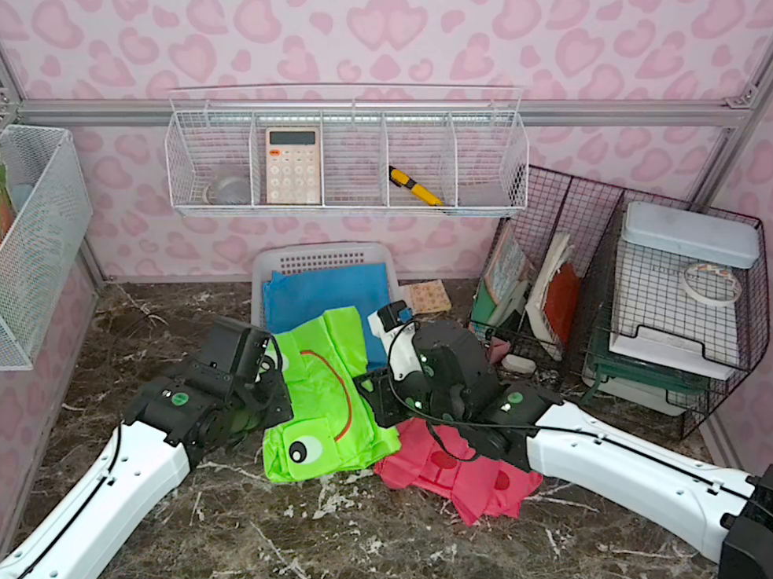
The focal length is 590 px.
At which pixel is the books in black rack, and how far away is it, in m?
(553, 305), 1.076 m
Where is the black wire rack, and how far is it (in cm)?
(653, 309), 89.8 cm
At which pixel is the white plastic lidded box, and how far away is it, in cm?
(668, 301), 90.7 cm
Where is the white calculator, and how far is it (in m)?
(292, 171), 0.959 m
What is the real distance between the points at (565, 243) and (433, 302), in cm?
27.4
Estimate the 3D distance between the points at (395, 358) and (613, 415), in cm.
51.6
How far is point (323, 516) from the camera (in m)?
0.91
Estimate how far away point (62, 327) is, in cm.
115.9
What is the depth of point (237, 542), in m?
0.88
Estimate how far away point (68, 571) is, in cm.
42.6
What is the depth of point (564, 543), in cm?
87.9
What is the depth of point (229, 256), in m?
1.23
